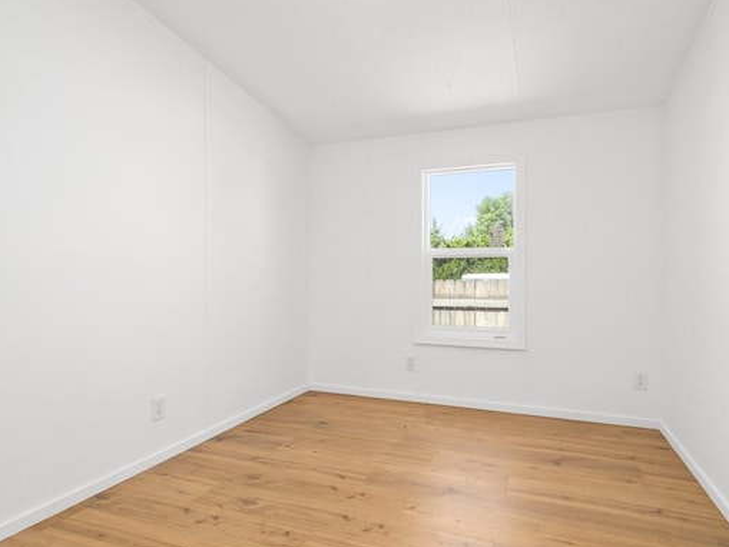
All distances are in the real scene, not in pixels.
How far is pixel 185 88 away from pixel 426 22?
1478mm

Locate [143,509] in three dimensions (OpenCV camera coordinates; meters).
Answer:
(-0.99, 1.06, 1.93)

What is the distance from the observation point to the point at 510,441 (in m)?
2.69

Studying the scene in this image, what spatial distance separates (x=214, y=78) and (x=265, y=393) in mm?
2326

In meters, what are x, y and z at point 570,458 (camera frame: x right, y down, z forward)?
(1.22, 1.09, 2.40)

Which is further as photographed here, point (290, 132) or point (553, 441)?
point (290, 132)

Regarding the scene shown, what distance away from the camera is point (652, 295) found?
2.96 m

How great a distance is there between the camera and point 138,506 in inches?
77.2

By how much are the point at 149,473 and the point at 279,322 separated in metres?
1.51

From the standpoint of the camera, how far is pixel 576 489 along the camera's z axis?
80.1 inches

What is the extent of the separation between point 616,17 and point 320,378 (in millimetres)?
3444

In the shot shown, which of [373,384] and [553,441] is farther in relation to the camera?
[373,384]

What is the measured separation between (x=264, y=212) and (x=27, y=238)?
1.73 m

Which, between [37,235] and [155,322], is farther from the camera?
[155,322]

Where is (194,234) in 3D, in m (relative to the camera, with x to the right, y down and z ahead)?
(-1.06, -0.24, 2.70)

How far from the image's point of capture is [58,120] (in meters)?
1.94

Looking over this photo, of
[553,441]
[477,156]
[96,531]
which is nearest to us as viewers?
[96,531]

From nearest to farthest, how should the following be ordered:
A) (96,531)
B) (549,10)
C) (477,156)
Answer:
(96,531), (549,10), (477,156)

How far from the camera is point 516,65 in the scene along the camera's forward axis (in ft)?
8.52

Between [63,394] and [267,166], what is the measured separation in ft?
6.95

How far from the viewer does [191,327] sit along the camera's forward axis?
2.67 metres

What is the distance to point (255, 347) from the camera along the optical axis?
10.8ft

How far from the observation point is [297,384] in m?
3.85
